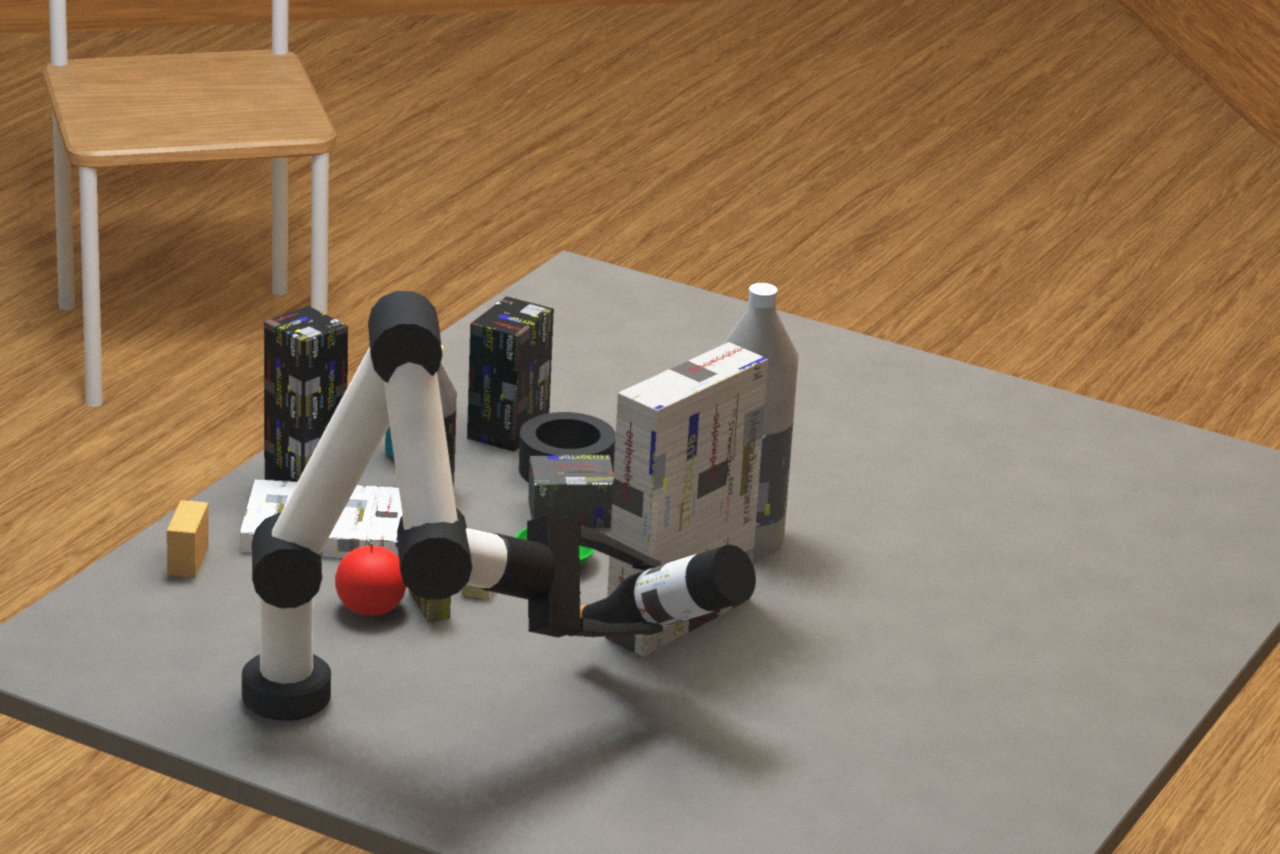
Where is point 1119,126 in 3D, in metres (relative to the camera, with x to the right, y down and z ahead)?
(0.991, -0.621, 6.976)

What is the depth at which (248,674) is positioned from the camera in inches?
135.15

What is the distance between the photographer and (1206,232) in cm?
651.0

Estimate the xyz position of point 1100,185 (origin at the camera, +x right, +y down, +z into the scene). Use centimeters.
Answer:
(91.3, -47.9, 669.2)

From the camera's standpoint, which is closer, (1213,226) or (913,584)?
(913,584)

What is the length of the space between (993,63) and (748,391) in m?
3.847

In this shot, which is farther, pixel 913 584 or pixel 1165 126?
pixel 1165 126

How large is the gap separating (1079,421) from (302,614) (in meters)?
1.150

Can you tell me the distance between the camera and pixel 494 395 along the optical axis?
3.947 m

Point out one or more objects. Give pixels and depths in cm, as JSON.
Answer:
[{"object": "box", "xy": [687, 468], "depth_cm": 350.9}]

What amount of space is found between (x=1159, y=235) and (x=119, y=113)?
207.7 centimetres

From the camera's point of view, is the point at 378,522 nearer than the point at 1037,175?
Yes

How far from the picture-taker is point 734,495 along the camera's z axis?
359.3 cm

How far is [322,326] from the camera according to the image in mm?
3778

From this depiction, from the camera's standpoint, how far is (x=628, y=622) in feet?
11.313

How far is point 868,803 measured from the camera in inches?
131.58

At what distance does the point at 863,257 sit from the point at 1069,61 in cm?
119.5

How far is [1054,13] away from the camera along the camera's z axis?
7.561 meters
